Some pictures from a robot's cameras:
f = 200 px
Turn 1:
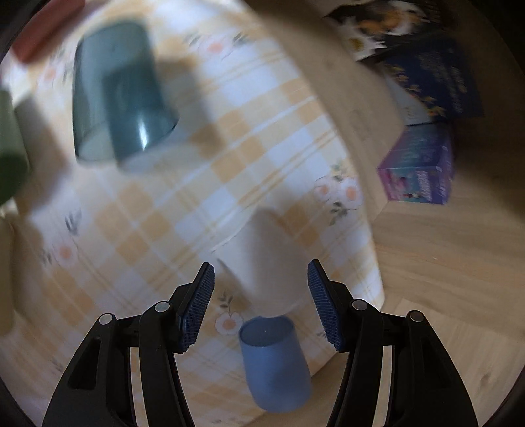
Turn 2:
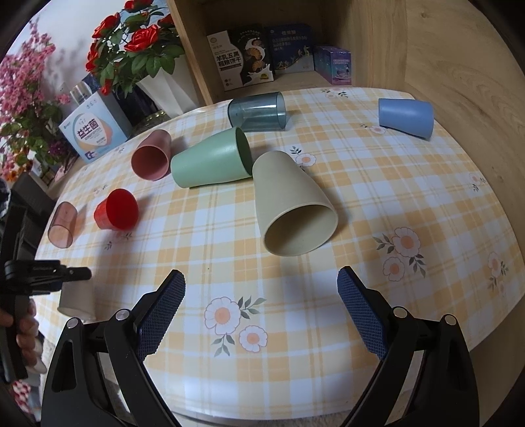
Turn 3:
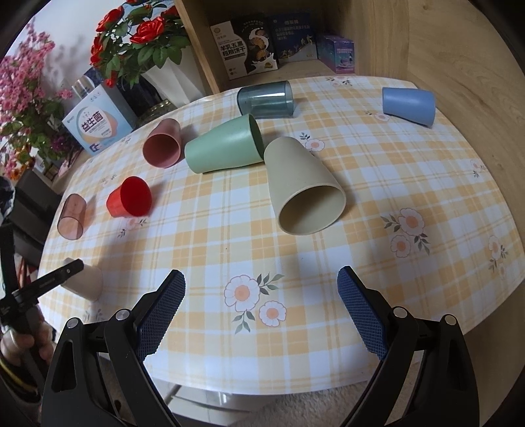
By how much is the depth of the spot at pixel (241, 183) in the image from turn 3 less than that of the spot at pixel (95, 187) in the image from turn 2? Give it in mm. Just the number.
128
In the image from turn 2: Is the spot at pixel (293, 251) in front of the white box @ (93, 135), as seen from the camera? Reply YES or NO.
YES
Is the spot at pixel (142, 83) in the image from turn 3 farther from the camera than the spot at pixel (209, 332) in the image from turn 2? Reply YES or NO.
YES
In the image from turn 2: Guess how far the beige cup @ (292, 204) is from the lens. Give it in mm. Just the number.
159
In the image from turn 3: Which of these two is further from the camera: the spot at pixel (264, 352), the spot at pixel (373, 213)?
spot at pixel (373, 213)
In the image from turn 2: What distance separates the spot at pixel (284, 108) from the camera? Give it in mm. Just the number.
319
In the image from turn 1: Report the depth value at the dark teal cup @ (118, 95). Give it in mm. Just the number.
110
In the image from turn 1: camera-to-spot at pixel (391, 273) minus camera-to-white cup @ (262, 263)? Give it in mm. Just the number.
73
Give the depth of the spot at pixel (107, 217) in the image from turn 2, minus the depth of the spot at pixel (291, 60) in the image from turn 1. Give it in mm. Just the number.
60
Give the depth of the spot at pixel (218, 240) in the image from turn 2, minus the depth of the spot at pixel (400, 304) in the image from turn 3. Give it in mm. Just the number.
80
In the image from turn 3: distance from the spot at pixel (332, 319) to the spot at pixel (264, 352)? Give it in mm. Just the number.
73
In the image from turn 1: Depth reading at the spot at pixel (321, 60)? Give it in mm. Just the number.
221
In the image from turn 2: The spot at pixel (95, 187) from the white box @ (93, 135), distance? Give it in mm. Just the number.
305
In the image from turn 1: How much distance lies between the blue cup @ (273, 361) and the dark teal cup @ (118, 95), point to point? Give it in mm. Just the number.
258
